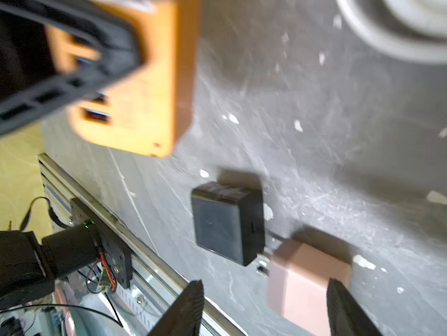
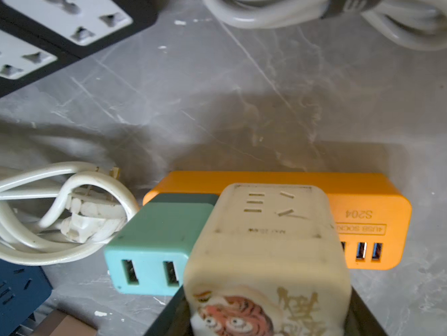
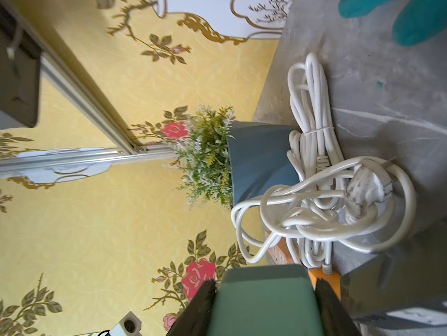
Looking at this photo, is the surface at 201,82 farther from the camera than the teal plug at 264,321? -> yes
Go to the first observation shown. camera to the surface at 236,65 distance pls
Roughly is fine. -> 156 mm
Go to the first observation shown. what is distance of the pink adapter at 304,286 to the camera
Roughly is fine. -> 122 mm
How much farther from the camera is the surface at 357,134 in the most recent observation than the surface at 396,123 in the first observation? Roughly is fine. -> 117 mm
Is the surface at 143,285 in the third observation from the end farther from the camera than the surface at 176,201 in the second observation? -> yes
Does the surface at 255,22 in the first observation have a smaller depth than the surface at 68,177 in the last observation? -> yes
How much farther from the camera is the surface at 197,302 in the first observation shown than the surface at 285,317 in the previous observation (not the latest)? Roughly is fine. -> 27 mm
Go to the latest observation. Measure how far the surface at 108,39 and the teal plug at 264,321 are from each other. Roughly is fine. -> 485 mm
